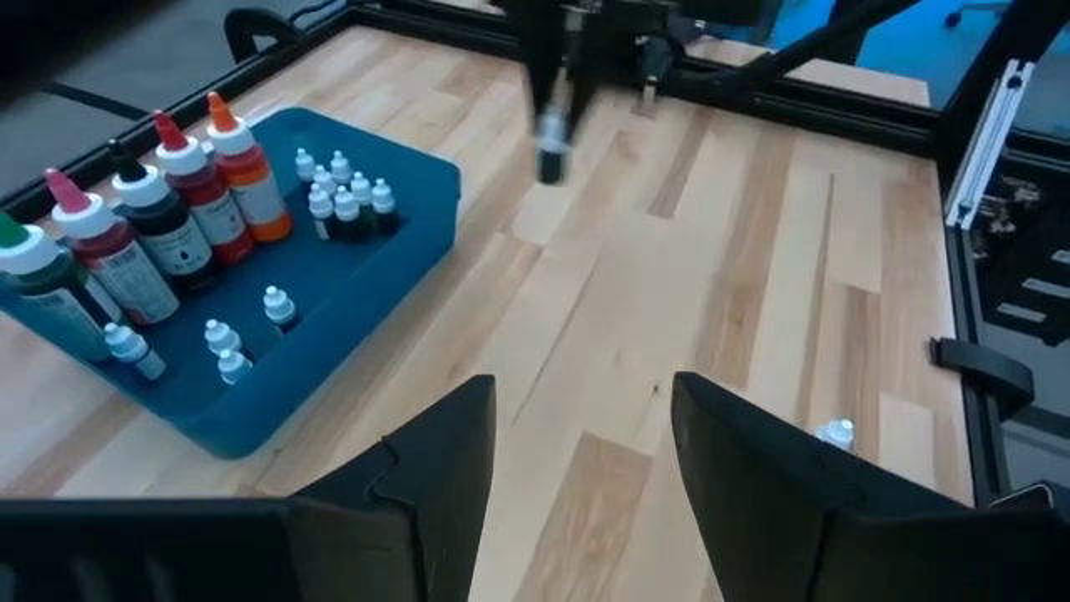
width (the orange bottle at <239, 153>): 0.032 meters.
longest side of the orange bottle at <239, 153>: 0.116 meters.
